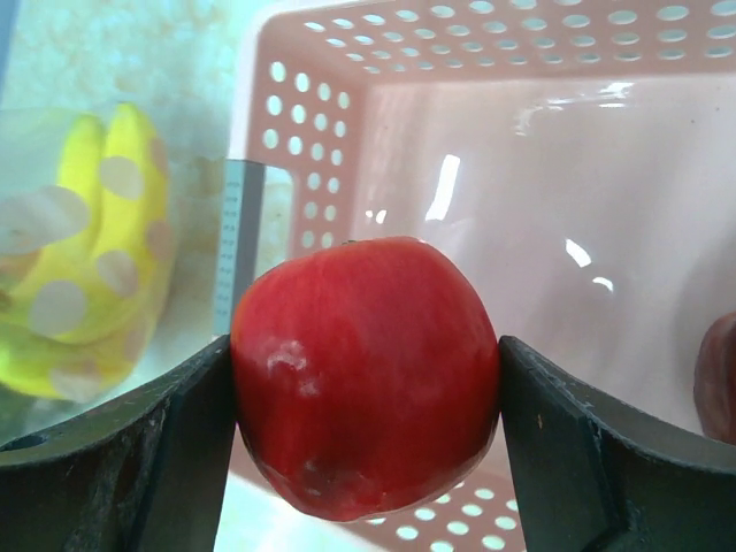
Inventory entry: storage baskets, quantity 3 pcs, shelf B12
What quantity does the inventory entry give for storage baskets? The entry gives a quantity of 3 pcs.
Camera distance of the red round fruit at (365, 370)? 0.109 metres
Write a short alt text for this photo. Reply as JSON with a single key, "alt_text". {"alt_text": "A gripper holding a round red fruit over a plastic basket, with yellow fruit in a spotted clear bag to the left"}
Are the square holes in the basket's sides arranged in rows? The holes are in rows, but they are round rather than square.
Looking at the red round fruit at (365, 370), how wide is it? 0.066 metres
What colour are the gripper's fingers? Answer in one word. Black
